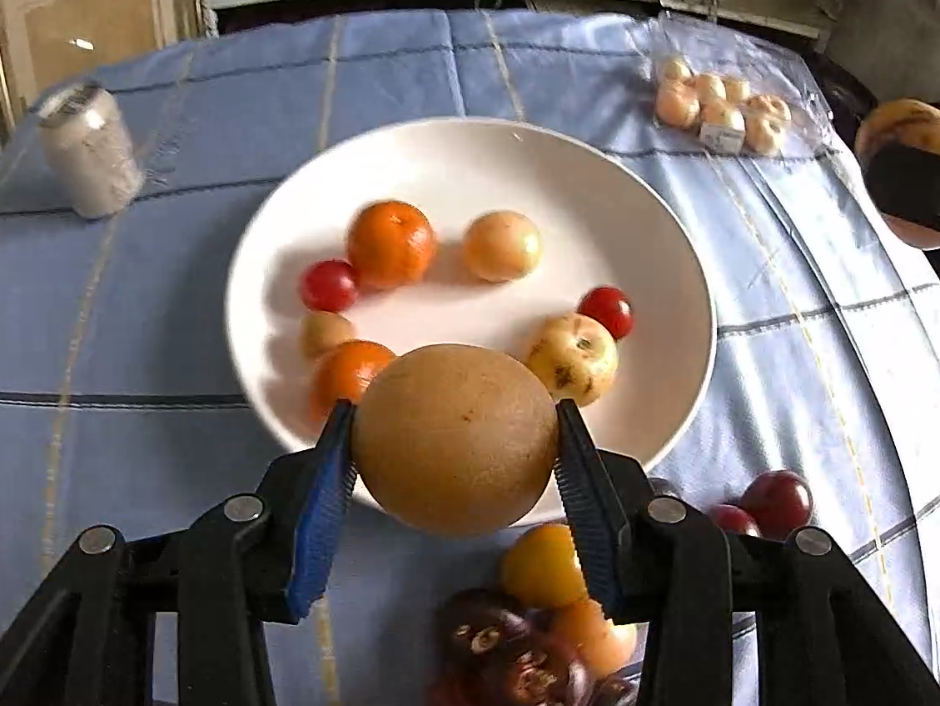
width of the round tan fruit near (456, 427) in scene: 4.3 cm
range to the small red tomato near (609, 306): 24.8 cm
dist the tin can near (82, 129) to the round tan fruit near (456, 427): 31.9 cm
